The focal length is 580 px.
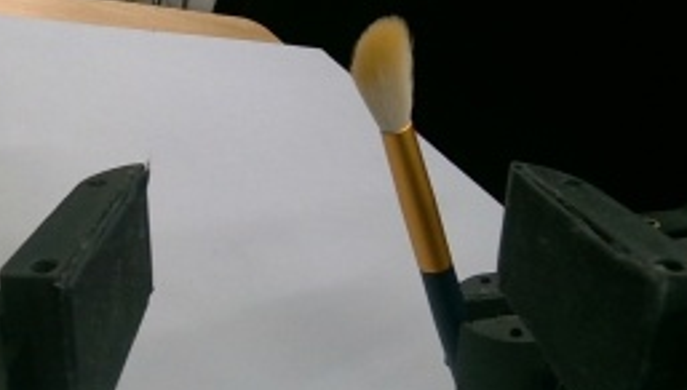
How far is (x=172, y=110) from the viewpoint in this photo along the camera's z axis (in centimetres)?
35.7

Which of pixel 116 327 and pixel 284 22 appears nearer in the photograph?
pixel 116 327

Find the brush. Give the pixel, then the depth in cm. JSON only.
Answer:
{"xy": [418, 199], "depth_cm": 12.1}

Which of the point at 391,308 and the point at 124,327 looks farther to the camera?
the point at 391,308

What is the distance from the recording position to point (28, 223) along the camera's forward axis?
0.759 feet

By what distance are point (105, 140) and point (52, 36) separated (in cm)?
11.4

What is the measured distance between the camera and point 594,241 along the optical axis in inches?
3.26

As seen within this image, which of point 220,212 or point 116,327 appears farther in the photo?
point 220,212

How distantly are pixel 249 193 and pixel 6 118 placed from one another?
135 millimetres

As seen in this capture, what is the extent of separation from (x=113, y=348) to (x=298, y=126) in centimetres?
34.9

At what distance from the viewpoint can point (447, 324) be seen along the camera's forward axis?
0.460 feet

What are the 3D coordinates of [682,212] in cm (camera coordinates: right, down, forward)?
(9.7, 0.5, 18.1)

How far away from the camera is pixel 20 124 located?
10.93 inches

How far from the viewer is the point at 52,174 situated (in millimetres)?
261

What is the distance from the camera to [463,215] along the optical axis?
433 mm

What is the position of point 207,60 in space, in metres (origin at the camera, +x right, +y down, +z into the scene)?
(-0.106, -0.105, 0.440)

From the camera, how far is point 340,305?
289mm
